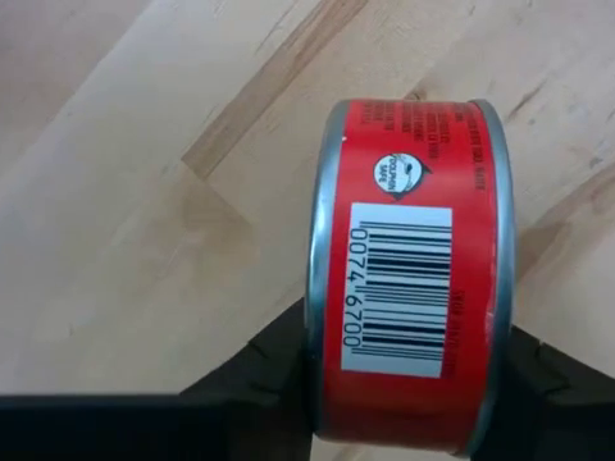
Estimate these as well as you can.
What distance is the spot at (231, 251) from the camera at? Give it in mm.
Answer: 156 mm
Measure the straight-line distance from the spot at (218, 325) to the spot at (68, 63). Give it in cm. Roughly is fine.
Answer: 11 cm
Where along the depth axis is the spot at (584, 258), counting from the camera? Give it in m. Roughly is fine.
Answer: 0.14 m
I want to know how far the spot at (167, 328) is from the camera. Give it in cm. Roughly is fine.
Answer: 16 cm
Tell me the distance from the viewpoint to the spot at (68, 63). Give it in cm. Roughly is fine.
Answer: 16 cm
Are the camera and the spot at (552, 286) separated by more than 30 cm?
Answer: no
